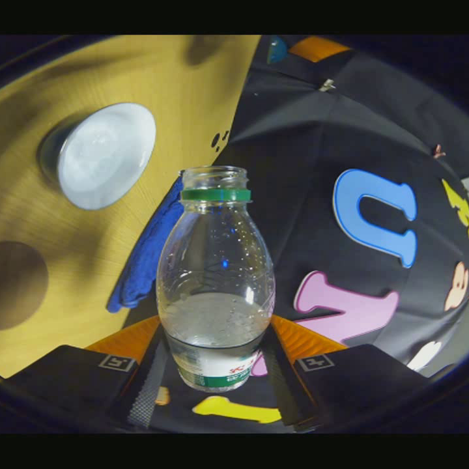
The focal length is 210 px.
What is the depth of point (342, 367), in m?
0.065
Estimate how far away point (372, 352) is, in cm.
6.8
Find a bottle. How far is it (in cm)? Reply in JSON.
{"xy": [215, 277], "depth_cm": 9.6}
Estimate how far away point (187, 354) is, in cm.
11.1
